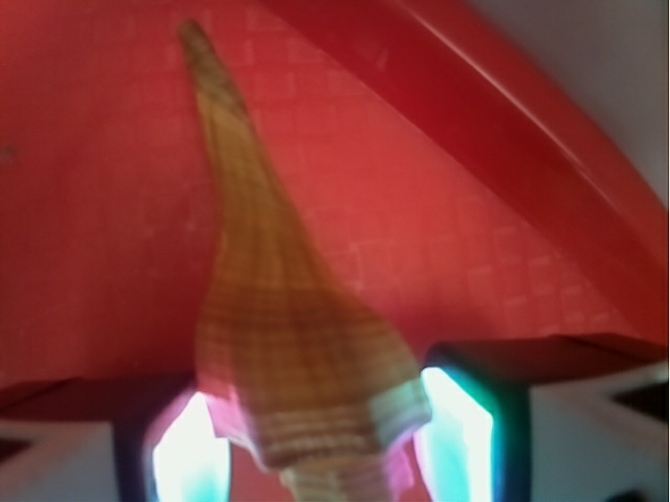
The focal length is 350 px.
<question>what is distance of the surface at <572, 55> to the camera
Measure in millimetres.</question>
<answer>87 mm.</answer>
<question>The surface at <573, 289> — depth? Measure in millimetres.</question>
<answer>Close to 89 mm.</answer>
<question>How far is the surface at <44, 373> from where the picture was taken? Measure in millimetres.</question>
<answer>About 71 mm.</answer>
